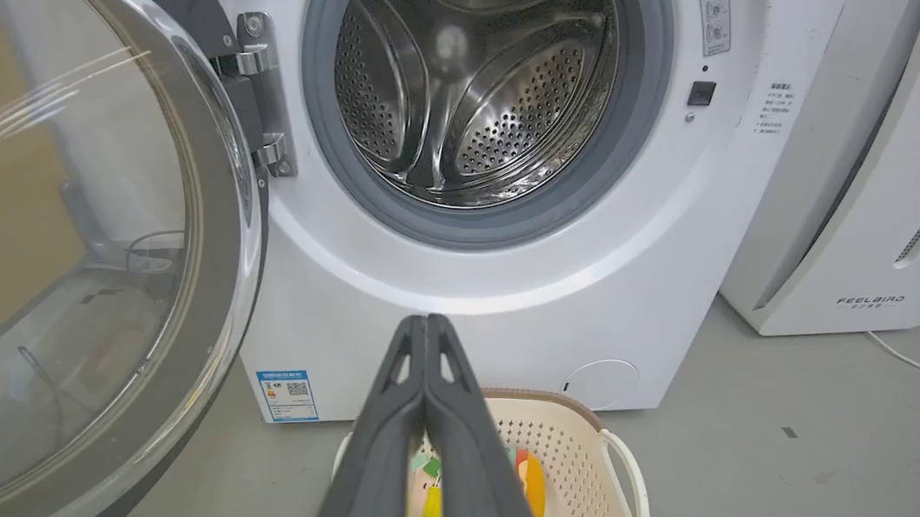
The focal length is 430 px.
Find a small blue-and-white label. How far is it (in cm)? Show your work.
Pixel: (285, 384)
Opposite edges: (265, 401), (310, 389)
Apparent size = sqrt((310 - 265)^2 + (401 - 389)^2) = 47 px
True size: about 7.0 cm
Distance = focal length * true size / apparent size = 430 * 7.0 / 47 = 64.0 cm
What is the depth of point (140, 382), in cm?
29.6
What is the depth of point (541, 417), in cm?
53.9
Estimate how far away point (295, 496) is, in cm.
58.7
